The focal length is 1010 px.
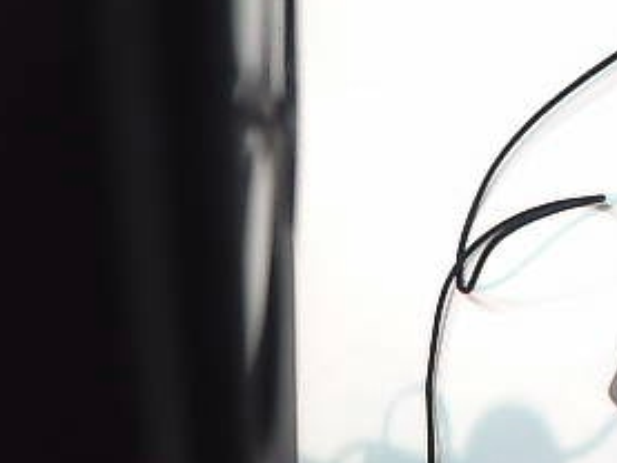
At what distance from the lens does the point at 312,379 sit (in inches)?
25.69

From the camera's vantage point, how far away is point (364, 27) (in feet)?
2.259

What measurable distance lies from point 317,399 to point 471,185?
184mm

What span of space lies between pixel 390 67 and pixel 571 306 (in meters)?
0.244

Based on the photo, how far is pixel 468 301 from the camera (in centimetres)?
52.3

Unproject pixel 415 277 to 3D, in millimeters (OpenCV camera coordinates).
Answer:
(60, 25, 570)

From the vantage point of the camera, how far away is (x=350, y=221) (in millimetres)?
652

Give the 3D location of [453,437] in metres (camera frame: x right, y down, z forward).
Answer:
(0.072, 0.102, 0.512)

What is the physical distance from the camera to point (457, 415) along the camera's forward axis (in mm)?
512

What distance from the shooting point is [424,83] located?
60.5 cm

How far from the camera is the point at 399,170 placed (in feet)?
1.996

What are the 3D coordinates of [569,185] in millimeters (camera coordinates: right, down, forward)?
(122, -21, 471)

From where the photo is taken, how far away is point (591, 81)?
471 millimetres

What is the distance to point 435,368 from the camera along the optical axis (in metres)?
0.537

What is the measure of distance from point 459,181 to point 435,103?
0.205 feet
